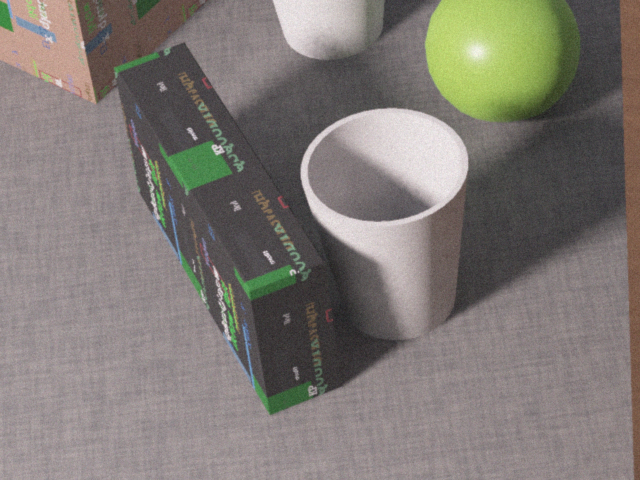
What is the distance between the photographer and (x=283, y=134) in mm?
1500

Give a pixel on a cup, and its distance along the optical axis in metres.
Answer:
[383, 185], 1.399 metres

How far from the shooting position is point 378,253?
1337 millimetres

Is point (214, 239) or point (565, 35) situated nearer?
point (214, 239)

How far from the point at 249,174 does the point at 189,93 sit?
0.066 meters

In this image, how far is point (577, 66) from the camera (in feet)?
4.828

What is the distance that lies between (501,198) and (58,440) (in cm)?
25.8

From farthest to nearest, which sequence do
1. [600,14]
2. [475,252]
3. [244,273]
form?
[600,14] → [475,252] → [244,273]

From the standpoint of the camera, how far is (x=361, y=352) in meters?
1.390

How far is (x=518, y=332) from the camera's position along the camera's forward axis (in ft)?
4.557

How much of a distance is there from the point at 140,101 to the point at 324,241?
0.388 ft

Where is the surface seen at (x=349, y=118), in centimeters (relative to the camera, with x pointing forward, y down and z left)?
(137.2, -5.8, -1.4)

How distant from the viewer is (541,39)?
56.78 inches

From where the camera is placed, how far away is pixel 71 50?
4.954ft

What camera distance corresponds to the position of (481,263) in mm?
1423

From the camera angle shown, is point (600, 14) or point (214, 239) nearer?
point (214, 239)

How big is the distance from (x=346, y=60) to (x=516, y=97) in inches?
4.82

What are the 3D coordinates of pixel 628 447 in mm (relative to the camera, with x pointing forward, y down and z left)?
(1333, 96, -142)
